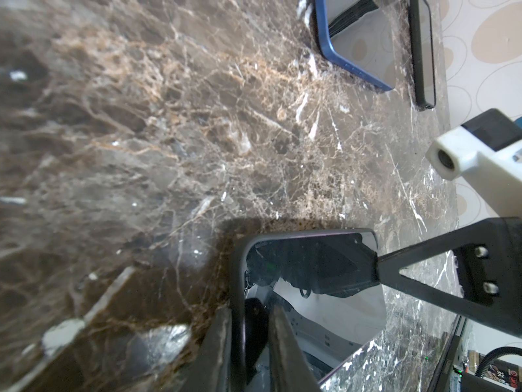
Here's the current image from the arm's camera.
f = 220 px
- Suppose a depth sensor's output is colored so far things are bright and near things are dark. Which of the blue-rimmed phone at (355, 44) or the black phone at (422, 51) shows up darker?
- the blue-rimmed phone
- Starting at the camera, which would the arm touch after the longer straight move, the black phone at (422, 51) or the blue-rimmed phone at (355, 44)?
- the black phone
